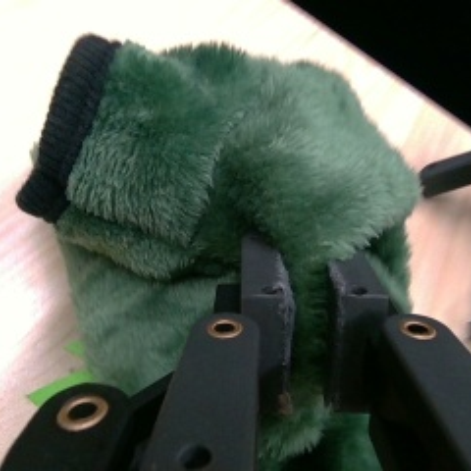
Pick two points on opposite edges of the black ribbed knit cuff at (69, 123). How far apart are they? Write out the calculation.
Real size ≈ 4.6 cm
Opposite edges: (37, 214), (99, 39)
Size in pixels = √((99 − 37)² + (214 − 39)²) = 186 px
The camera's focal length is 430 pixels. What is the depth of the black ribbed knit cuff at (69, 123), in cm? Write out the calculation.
Depth = focal length × real size / size in pixels = 430 × 4.6 / 186 = 10.6 cm
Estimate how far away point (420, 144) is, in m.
0.309
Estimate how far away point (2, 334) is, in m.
0.144
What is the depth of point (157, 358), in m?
0.108
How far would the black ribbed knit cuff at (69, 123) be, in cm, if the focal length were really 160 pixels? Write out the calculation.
Depth = focal length × real size / size in pixels = 160 × 4.6 / 186 = 4.0 cm
